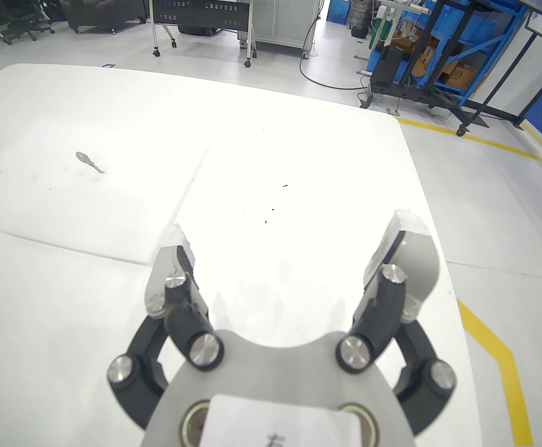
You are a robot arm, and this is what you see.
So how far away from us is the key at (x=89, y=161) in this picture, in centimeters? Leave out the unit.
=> 27.2
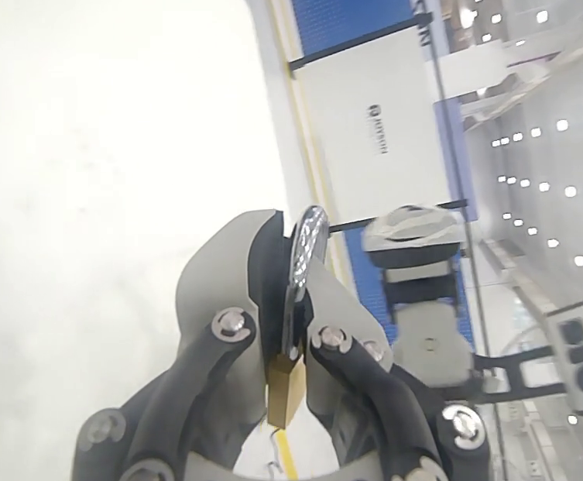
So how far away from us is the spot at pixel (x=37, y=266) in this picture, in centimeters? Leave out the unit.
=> 25.4
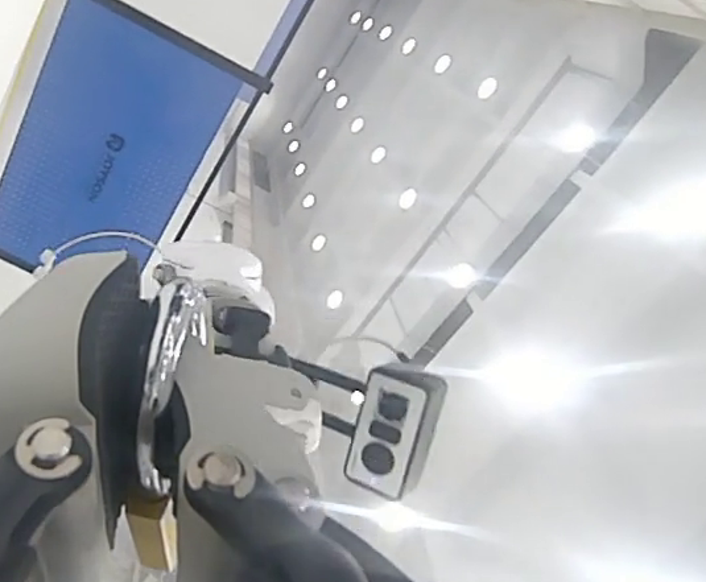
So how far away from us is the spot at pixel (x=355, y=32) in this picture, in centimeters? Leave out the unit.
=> 912.8
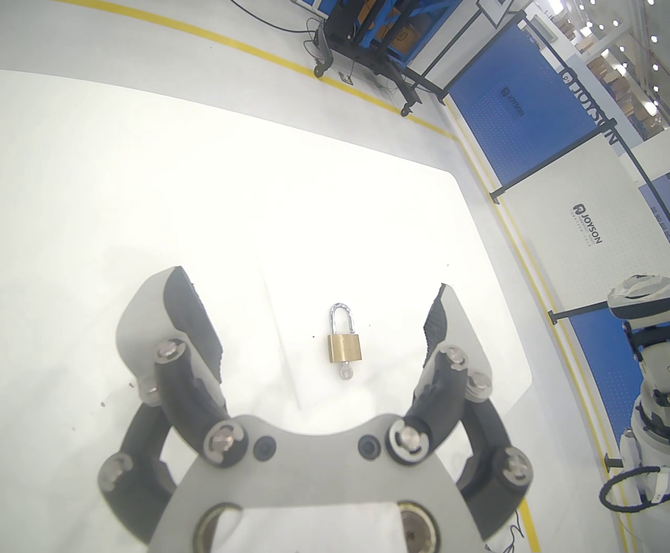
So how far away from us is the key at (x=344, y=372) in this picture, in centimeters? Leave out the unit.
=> 30.9
